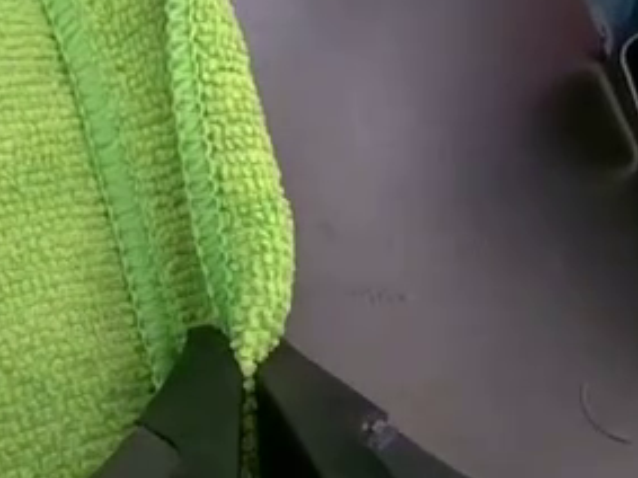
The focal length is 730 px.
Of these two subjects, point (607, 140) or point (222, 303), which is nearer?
point (222, 303)

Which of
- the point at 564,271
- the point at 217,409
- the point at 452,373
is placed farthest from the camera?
the point at 564,271

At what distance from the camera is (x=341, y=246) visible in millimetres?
150

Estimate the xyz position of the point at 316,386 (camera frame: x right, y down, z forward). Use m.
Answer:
(-0.001, 0.017, 0.086)

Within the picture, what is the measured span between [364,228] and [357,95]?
0.105ft

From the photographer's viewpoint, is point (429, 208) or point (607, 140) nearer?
point (429, 208)

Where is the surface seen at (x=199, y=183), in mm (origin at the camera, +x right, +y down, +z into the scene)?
(-19, -8, 111)

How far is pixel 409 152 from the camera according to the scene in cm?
17.5

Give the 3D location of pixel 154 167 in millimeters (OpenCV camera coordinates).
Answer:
(-27, -12, 118)

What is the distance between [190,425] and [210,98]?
0.058m

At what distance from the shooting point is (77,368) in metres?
0.106

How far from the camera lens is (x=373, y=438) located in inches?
2.91

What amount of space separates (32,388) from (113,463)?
44mm

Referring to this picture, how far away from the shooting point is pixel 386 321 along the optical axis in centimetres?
15.3

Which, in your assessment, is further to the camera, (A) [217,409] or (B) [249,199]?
(B) [249,199]

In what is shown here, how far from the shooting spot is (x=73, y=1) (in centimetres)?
12.1

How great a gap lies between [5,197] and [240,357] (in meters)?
0.045

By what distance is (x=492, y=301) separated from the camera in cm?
18.1

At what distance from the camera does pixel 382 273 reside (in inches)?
6.14

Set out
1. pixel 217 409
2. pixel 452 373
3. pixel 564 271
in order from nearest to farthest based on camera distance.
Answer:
pixel 217 409, pixel 452 373, pixel 564 271

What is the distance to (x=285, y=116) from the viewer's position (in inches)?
5.87

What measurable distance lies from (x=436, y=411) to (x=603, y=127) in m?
0.133

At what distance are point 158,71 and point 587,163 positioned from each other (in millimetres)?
153
